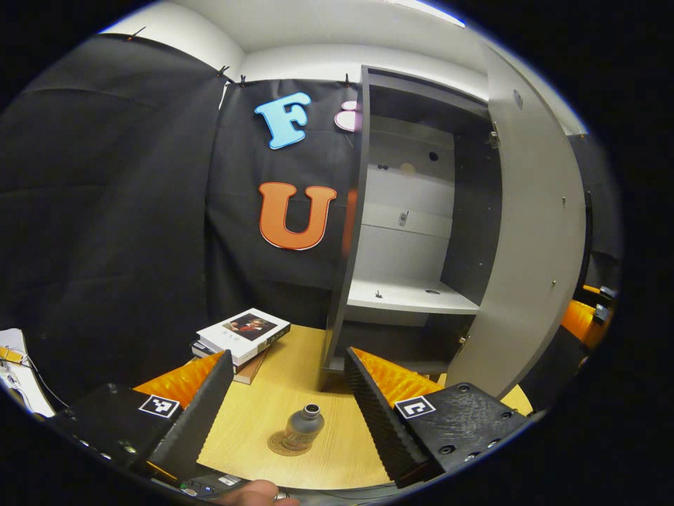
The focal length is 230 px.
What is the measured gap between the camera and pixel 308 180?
0.841 meters

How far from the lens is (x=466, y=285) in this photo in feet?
1.749

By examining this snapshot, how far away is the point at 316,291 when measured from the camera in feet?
2.869

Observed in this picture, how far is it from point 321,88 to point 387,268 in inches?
37.28

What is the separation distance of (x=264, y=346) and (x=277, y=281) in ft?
1.224

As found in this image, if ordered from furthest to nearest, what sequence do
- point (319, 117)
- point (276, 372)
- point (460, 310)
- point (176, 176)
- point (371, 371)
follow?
point (319, 117), point (176, 176), point (276, 372), point (460, 310), point (371, 371)

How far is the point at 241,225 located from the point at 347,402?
79.6 centimetres

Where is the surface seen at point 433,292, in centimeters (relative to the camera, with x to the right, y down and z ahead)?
(25.9, 11.5, 54.8)

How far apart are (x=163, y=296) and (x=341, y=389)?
0.731 m

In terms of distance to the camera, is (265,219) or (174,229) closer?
(174,229)

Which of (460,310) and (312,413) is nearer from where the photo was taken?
(312,413)

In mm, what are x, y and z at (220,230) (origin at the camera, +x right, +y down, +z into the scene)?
(-468, -107, 814)

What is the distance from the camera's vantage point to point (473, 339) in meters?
0.420

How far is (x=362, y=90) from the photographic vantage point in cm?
35.4

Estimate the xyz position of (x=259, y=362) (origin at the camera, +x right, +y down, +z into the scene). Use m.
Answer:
(-0.202, 0.352, 0.531)

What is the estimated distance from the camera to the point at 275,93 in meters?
0.769

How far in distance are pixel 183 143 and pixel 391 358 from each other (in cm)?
105.2

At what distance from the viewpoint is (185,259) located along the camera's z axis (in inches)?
28.77

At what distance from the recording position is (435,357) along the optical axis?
0.516 meters

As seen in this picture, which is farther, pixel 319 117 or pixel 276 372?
pixel 319 117

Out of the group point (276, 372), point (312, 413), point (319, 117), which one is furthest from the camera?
point (319, 117)

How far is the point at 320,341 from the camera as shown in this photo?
29.97 inches

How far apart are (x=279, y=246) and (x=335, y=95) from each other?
0.834 meters
